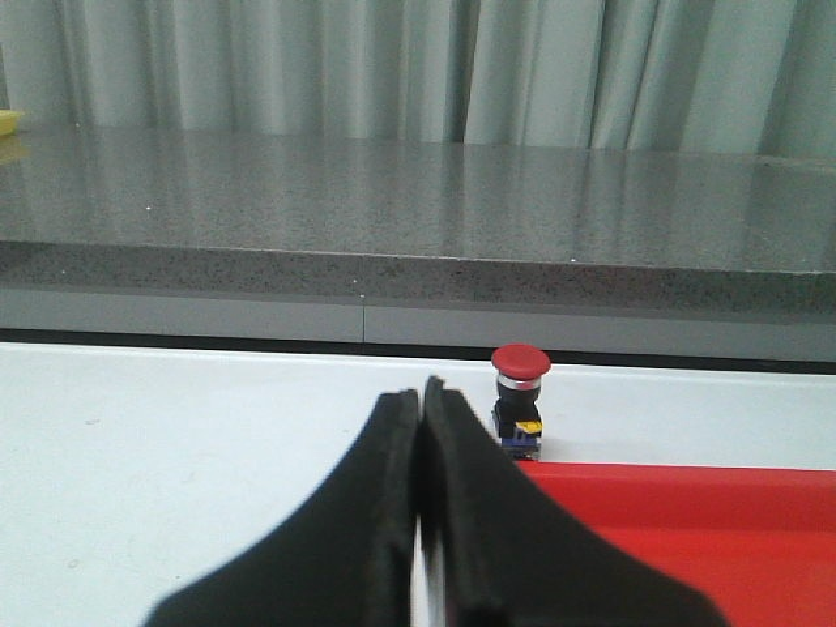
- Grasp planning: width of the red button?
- about 3.8 cm
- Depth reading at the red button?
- about 42.1 cm
